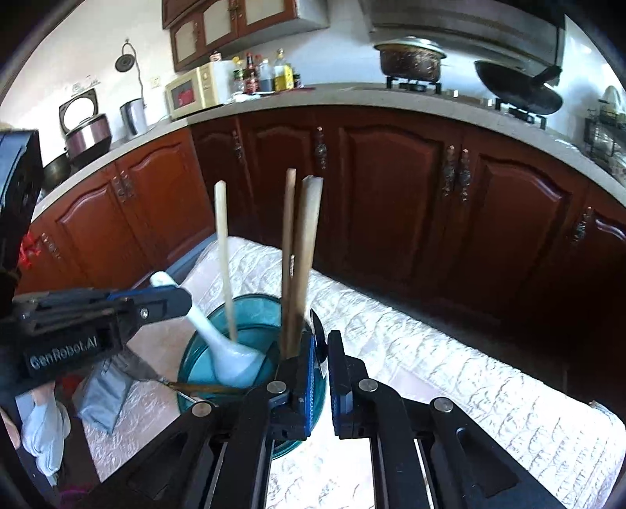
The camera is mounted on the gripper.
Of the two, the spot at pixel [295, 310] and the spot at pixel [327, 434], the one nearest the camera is the spot at pixel [295, 310].
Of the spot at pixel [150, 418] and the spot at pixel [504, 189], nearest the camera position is the spot at pixel [150, 418].
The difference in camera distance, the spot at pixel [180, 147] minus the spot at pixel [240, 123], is 15.6 cm.
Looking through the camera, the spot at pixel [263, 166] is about 87.0 cm away.
